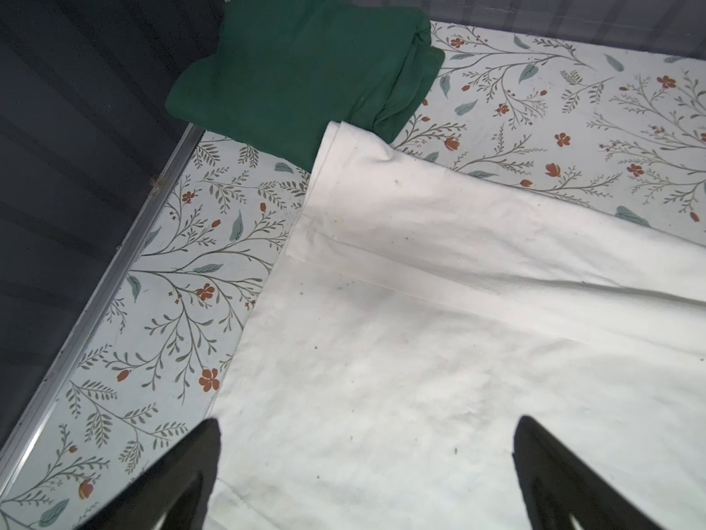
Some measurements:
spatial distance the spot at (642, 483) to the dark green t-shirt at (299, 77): 43.6 centimeters
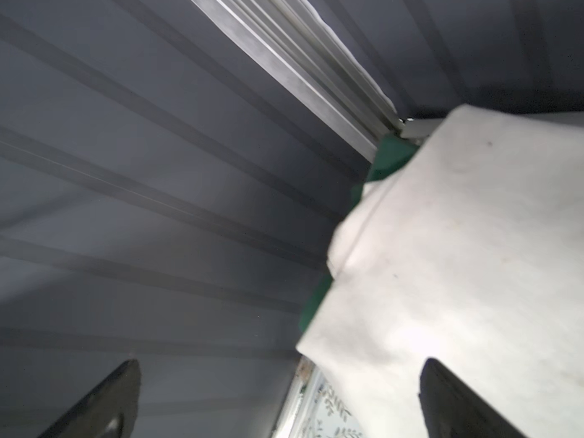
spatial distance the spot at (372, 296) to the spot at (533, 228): 9.8 centimeters
